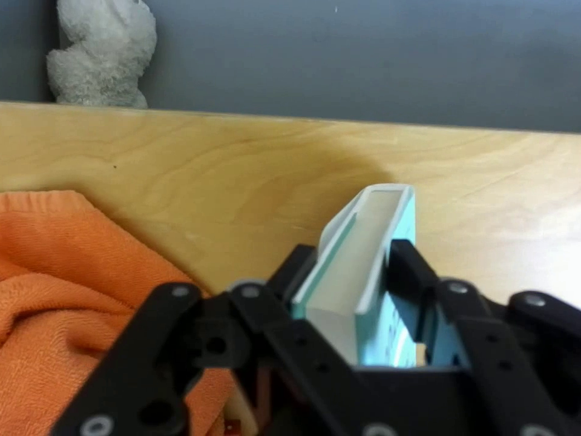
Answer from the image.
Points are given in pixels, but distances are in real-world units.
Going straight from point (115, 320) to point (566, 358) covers 23 centimetres.
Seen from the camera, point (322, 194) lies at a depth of 28 centimetres.
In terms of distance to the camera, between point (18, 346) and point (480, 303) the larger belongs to point (18, 346).
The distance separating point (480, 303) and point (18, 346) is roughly 22 centimetres.
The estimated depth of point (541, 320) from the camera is 12 centimetres.
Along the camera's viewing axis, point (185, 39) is 46 centimetres out.
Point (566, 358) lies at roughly 12 centimetres from the camera.
